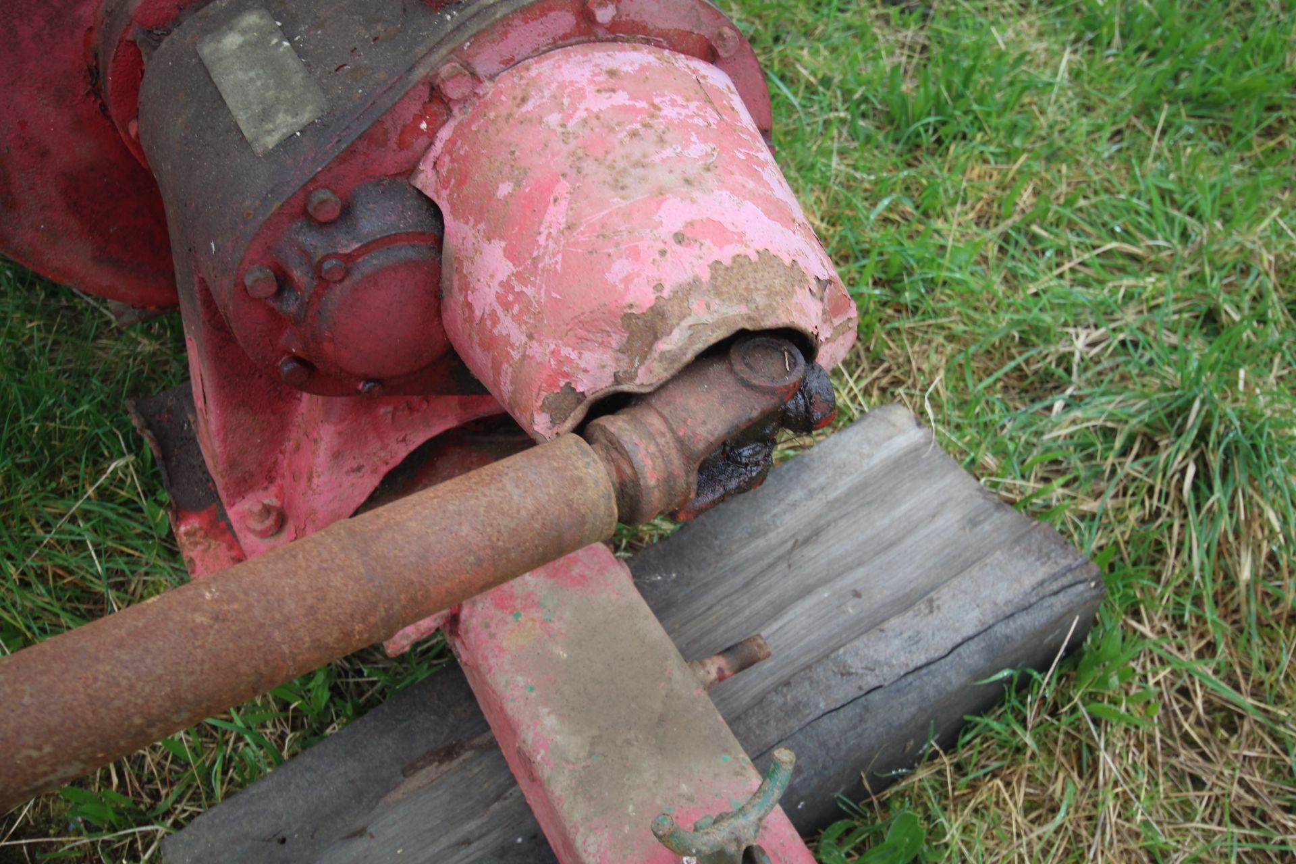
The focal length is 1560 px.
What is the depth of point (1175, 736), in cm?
113.0
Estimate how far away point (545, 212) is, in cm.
80.1
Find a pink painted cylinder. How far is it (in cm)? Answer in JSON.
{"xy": [617, 229], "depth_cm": 78.2}
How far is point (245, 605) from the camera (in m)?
0.641
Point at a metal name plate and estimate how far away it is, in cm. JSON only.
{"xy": [260, 79], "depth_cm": 85.0}
